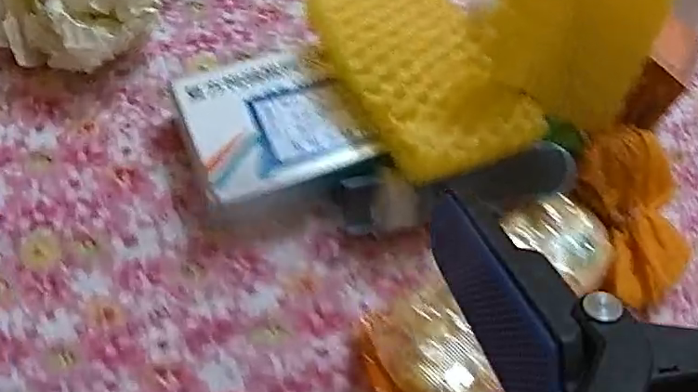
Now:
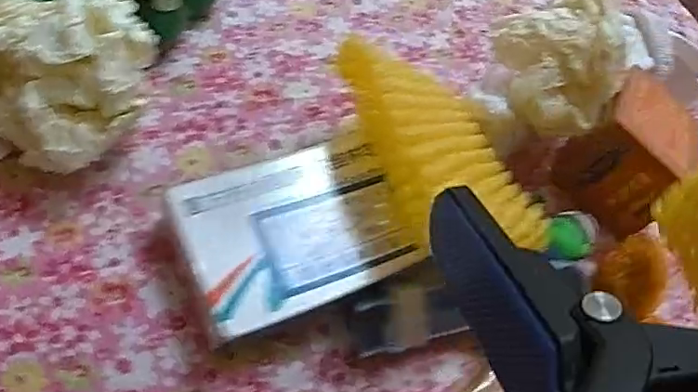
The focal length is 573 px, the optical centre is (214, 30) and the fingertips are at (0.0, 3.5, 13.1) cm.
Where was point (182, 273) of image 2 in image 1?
[186, 159]
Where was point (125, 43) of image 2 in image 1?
out of view
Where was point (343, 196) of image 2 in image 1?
[332, 85]
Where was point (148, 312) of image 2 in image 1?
[154, 192]
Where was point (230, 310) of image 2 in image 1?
[225, 178]
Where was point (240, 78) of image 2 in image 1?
[247, 0]
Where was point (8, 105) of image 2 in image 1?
[37, 17]
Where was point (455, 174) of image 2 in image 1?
[448, 79]
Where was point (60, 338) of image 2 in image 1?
[75, 215]
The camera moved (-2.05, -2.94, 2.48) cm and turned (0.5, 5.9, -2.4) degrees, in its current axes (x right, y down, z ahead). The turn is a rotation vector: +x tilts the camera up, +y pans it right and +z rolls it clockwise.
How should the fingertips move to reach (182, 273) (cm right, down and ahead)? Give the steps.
In image 1: (186, 159)
Lens distortion: too large to triangulate
Depth by eye ≈ 16.3 cm
Right of the camera ≈ -1.0 cm
Down from the camera ≈ 7.4 cm
Offset = (right, down, depth) − fingertips = (-1.0, 7.4, 16.3) − (0.0, 3.5, 13.1) = (-1.0, 3.9, 3.2) cm
Between the fingers? no
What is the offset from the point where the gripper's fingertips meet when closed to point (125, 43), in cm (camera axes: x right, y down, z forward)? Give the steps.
In image 1: out of view, so can't triangulate
Depth by eye ≈ 17.0 cm
Right of the camera = (x − centre x) × depth ÷ focal length = (125 − 214) × 17.0 ÷ 573 = -2.6 cm
Down from the camera = (y − centre y) × depth ÷ focal length = (43 − 30) × 17.0 ÷ 573 = 0.4 cm
Offset = (right, down, depth) − fingertips = (-2.6, 0.4, 17.0) − (0.0, 3.5, 13.1) = (-2.6, -3.1, 3.9) cm
Between the fingers? no
